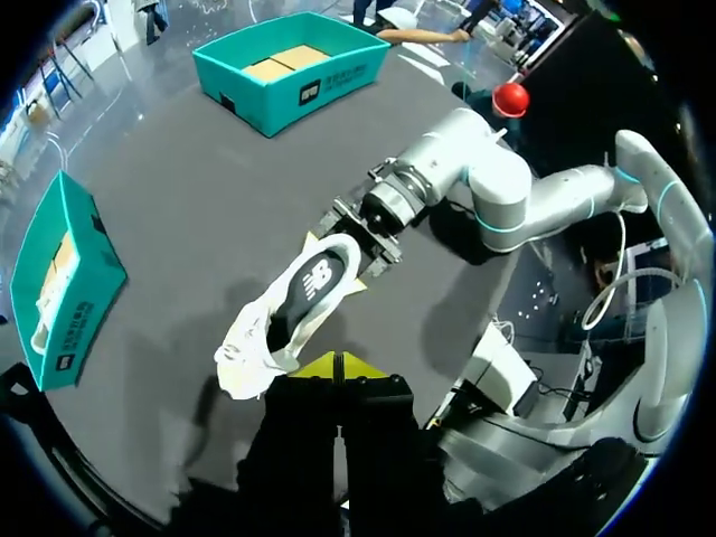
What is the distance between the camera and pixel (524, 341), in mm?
About 1372 millimetres
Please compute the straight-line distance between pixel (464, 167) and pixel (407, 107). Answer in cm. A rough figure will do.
About 35 centimetres
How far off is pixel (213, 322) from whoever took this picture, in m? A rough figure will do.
About 0.34 metres
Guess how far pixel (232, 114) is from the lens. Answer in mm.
About 413 millimetres
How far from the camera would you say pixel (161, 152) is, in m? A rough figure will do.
About 0.36 metres
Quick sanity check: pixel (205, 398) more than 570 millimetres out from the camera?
No
